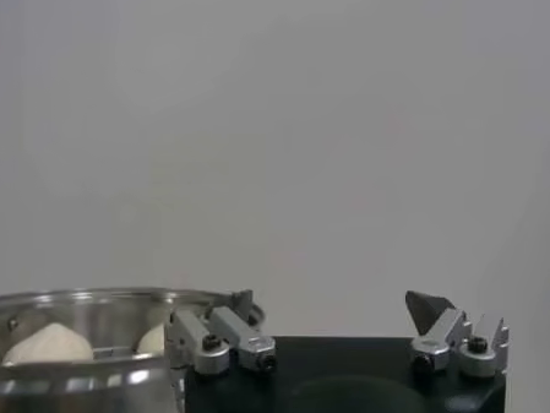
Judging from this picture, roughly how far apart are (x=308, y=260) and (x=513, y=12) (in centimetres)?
47.7

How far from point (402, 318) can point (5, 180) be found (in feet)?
2.397

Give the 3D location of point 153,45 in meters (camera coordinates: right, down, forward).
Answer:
(-0.203, -0.271, 0.705)

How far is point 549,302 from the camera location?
0.538 m

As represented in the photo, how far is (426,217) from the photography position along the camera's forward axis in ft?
1.931

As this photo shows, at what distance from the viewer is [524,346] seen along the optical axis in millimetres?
543

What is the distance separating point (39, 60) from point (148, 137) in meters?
0.261

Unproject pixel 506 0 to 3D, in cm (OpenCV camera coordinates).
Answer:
(34.0, -30.3, 56.5)

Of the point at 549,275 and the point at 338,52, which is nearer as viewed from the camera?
the point at 549,275

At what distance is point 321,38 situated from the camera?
0.634 metres

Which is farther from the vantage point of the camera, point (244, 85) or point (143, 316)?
point (244, 85)

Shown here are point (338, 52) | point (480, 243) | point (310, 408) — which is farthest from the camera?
point (338, 52)

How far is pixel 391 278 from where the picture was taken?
23.49 inches

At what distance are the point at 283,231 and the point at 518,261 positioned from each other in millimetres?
349

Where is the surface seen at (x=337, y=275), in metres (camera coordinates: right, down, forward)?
(0.097, 0.105, 0.617)

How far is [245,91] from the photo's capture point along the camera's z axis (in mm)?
671

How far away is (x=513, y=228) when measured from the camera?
0.554m

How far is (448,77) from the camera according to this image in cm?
58.3

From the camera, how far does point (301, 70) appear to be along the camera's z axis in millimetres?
644

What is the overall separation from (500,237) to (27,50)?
2.814 ft

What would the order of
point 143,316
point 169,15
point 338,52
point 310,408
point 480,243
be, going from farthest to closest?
point 169,15 → point 338,52 → point 480,243 → point 143,316 → point 310,408

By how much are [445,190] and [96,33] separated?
2.100 ft

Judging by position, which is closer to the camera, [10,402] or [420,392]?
[420,392]
